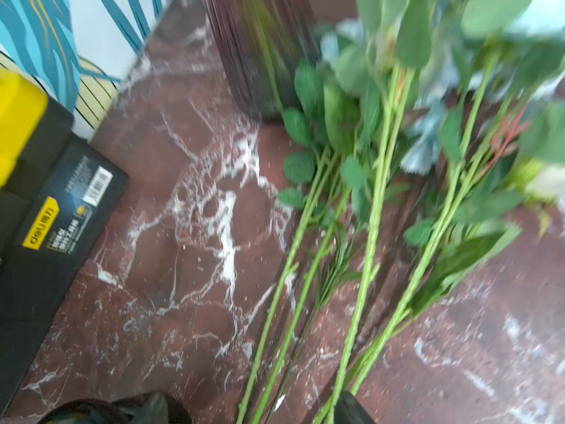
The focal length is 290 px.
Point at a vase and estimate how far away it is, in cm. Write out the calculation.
Pixel: (252, 51)
Opposite edges: (220, 57), (314, 33)
Size in the image = sqrt((314 - 220)^2 + (57 - 33)^2) = 97 px
Real size: about 8.7 cm
Distance = focal length * real size / size in the image = 290 * 8.7 / 97 = 26.0 cm
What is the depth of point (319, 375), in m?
0.247
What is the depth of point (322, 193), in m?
0.284
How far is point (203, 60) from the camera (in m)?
0.403
